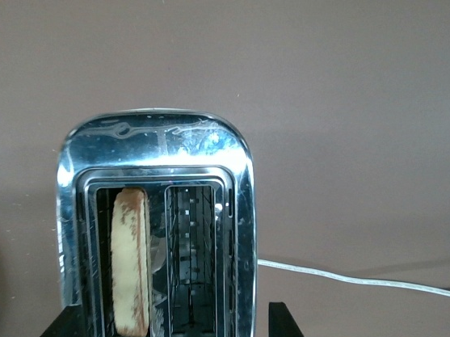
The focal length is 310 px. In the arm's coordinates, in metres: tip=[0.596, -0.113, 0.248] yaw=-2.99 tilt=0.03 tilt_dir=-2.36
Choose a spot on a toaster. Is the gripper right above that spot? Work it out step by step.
Toaster: at (187, 157)
Spot straight below the gripper: (180, 257)
Gap right in the image ≈ 0.008 m
Gap up in the image ≈ 0.080 m
Image right, in the arm's axes = (cos(yaw), sin(yaw)) = (cos(-2.99), sin(-2.99)) = (-0.989, -0.151)
Image up, in the arm's axes = (-sin(yaw), cos(yaw)) = (0.151, -0.989)
Move = gap right × image right + gap up × image up = 0.008 × (-0.989, -0.151) + 0.080 × (0.151, -0.989) = (0.004, -0.080) m
Goal = tip + move = (0.596, -0.113) + (0.004, -0.080) = (0.600, -0.193) m
Length of the move = √(0.004² + (-0.080)²) = 0.080 m
Lined up (within 0.02 m)? 0.080 ≥ 0.02, so no
